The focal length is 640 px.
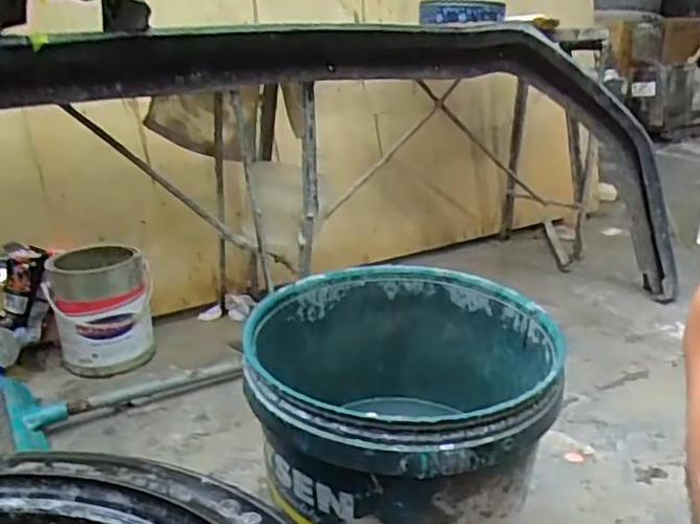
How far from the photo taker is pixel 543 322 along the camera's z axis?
2.133 feet

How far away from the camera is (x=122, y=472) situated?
54.5cm

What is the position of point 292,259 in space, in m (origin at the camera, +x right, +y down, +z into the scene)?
(-0.115, -0.005, 1.275)

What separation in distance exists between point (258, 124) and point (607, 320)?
85.2 centimetres

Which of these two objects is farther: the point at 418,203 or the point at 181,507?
the point at 418,203

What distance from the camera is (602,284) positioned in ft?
5.178

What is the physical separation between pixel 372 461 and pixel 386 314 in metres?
0.297

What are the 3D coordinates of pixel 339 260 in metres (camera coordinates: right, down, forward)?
(-0.027, -0.004, 1.633)

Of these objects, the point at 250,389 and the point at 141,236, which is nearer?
the point at 250,389

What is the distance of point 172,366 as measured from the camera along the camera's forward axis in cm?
123.3

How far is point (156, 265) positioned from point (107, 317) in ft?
0.720

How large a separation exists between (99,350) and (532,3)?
150.9cm

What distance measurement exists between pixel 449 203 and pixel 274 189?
2.294 feet

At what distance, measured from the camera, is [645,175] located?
1.418 m

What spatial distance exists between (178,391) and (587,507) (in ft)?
2.193

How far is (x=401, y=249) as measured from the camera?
1772mm

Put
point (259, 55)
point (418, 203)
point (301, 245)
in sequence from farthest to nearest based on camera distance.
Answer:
point (418, 203), point (301, 245), point (259, 55)

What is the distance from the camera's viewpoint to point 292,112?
3.809 ft

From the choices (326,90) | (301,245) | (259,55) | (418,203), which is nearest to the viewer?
(259,55)

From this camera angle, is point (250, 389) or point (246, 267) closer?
point (250, 389)

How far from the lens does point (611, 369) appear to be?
1.199 metres

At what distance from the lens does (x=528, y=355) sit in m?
0.685

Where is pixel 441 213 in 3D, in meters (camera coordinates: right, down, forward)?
(0.253, -0.135, 1.782)
